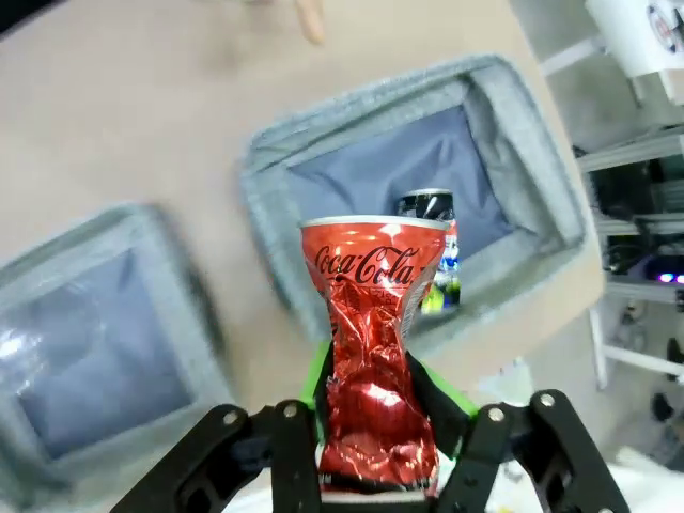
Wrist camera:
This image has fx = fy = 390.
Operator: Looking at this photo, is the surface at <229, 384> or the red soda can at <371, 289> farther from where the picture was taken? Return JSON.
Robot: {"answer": "surface at <229, 384>"}
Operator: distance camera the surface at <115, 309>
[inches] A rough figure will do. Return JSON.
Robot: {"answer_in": 12}
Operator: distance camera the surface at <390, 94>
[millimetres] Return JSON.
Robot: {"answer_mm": 313}
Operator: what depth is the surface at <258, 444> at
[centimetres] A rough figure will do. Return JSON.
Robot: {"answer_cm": 10}
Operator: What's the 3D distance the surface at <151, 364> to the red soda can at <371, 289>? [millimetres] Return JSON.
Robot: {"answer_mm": 283}
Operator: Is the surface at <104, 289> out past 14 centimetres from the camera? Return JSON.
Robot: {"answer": true}
